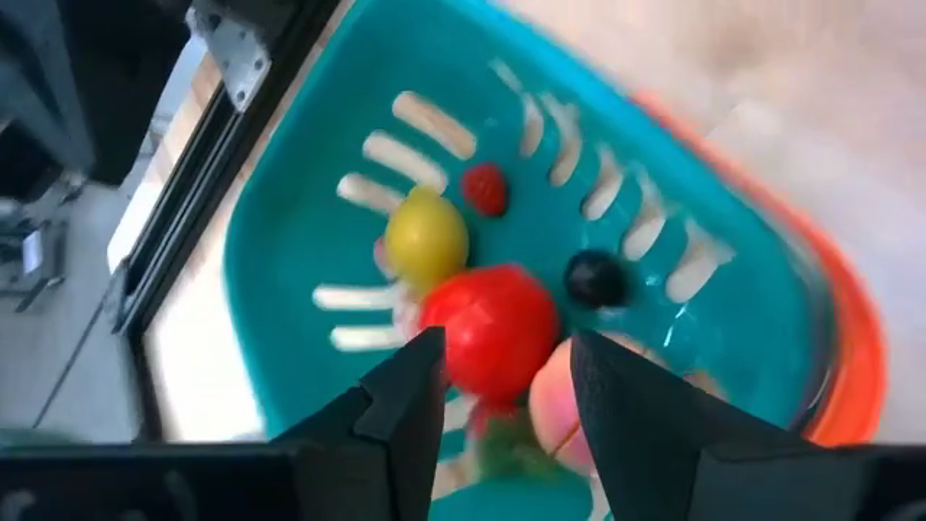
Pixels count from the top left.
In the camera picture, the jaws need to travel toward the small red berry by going up.
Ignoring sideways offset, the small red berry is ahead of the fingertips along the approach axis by 14.1 centimetres.
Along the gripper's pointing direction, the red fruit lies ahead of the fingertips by 7.7 centimetres.
